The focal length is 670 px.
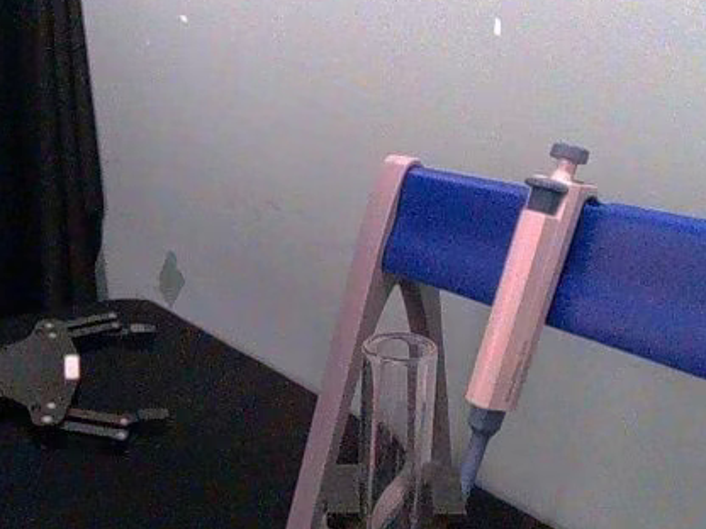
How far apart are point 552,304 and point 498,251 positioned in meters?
0.046

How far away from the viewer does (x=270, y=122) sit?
2.294 feet

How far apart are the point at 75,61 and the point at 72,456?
2.077 ft

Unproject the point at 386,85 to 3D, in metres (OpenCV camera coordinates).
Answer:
(0.029, -0.153, 0.573)

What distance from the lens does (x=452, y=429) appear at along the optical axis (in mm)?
573

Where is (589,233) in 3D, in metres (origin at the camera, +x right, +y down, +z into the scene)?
(0.118, -0.016, 0.332)

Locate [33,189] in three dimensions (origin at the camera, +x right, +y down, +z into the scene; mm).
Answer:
(-488, -115, 1024)

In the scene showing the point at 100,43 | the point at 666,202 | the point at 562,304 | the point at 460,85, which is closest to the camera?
the point at 562,304

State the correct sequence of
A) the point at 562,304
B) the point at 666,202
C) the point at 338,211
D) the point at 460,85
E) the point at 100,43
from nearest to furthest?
the point at 562,304, the point at 666,202, the point at 460,85, the point at 338,211, the point at 100,43

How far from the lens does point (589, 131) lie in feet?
1.469

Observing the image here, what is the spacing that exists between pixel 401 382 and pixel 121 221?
3.081 feet

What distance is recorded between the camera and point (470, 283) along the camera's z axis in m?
0.381

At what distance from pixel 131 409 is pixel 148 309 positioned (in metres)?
0.285

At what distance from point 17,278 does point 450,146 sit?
0.815 m

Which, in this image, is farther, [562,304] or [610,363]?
[610,363]

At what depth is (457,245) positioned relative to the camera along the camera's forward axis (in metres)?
0.391

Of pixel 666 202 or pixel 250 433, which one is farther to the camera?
pixel 250 433

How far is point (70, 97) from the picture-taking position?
3.232ft

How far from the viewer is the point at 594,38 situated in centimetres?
43.4

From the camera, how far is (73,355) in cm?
43.1

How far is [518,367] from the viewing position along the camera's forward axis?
33.1 cm

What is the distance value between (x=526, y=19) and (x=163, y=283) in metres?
0.639

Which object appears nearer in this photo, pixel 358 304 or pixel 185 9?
pixel 358 304
